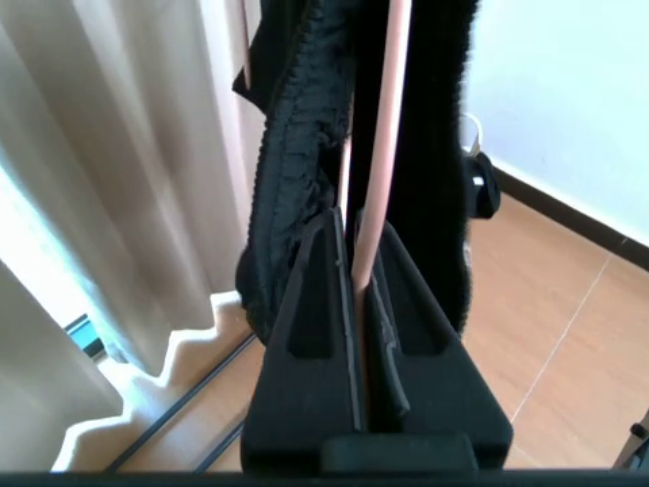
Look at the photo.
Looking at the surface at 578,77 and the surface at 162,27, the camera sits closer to the surface at 162,27.
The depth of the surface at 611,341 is 1.32m.
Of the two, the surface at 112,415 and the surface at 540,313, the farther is the surface at 540,313.
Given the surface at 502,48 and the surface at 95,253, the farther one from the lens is the surface at 502,48.
